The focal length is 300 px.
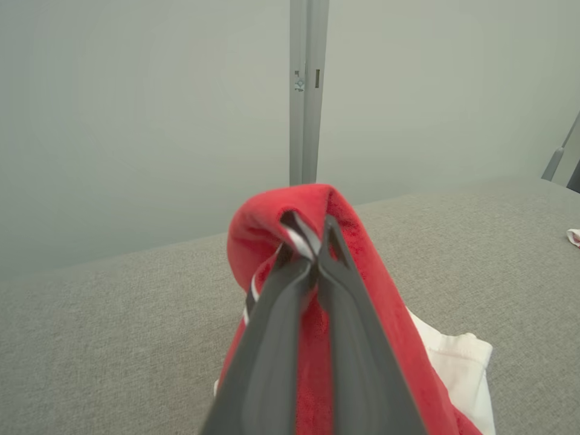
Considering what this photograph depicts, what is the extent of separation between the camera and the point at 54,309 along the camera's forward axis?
276mm

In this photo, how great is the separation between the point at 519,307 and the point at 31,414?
0.404 meters

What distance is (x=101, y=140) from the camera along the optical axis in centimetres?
51.0

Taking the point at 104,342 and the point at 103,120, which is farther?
the point at 103,120

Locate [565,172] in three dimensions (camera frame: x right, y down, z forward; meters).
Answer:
(1.062, -0.172, 1.052)

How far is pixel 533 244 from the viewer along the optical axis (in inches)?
13.67

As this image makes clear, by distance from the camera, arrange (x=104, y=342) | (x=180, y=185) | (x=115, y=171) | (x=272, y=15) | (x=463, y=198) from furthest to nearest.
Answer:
(x=180, y=185), (x=115, y=171), (x=272, y=15), (x=463, y=198), (x=104, y=342)

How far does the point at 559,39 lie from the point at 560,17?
2.34 inches

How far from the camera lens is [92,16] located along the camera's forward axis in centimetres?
41.5

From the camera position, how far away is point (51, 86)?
44.5 centimetres

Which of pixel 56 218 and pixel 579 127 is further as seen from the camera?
pixel 579 127

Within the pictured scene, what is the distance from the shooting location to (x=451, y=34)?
625 millimetres

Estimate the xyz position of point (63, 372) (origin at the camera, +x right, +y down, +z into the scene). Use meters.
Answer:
(-0.170, 0.116, 0.225)

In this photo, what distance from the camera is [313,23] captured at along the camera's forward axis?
524mm

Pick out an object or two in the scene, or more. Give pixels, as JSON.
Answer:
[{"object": "red garment", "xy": [365, 266]}]

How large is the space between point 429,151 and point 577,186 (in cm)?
70.7

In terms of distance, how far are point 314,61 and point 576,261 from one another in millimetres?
518

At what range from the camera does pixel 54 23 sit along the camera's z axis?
40.5 centimetres
